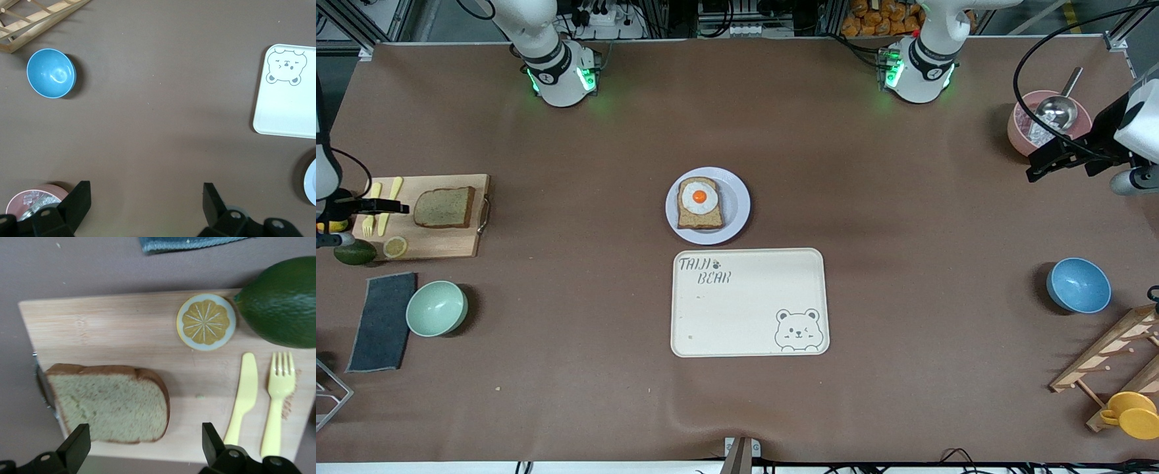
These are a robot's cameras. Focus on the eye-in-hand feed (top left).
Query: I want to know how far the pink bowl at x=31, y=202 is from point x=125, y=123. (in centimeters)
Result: 39.8 centimeters
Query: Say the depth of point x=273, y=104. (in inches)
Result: 22.9 inches
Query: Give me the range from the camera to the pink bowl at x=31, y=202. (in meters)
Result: 0.608 meters
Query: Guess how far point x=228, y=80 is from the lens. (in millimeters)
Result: 574 millimeters
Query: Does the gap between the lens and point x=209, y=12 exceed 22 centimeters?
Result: yes
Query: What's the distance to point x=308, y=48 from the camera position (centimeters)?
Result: 55.2 centimeters
